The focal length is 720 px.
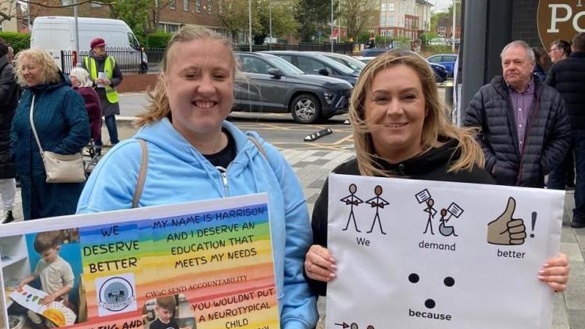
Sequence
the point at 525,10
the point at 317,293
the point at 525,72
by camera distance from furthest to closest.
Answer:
1. the point at 525,10
2. the point at 525,72
3. the point at 317,293

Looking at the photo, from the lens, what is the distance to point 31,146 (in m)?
5.56

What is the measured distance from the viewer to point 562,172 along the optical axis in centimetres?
784

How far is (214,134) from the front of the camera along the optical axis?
201cm

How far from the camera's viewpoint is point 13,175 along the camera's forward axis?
6.75 m

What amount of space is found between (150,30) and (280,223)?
1891 inches

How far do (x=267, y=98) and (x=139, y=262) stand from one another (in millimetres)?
17135

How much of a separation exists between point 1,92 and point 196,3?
63245 millimetres

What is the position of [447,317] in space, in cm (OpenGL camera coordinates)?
(42, -41, -192)

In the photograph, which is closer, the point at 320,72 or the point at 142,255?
the point at 142,255

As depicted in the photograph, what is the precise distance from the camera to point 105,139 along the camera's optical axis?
15009 mm

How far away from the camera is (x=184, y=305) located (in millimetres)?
1859

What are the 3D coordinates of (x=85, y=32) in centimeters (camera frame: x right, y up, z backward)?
(-703, 450, -2487)

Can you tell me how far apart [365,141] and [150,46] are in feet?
136

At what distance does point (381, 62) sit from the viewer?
2.06 metres

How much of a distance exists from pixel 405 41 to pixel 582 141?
74020 millimetres

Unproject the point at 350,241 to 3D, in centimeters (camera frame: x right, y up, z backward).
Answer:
(16, -21, -198)

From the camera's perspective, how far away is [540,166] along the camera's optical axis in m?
5.34

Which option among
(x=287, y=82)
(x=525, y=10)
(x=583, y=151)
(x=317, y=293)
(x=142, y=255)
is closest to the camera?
(x=142, y=255)

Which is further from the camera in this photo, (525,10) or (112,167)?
(525,10)

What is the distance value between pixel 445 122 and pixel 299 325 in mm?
719

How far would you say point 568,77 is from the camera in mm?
7721

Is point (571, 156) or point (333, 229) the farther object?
point (571, 156)
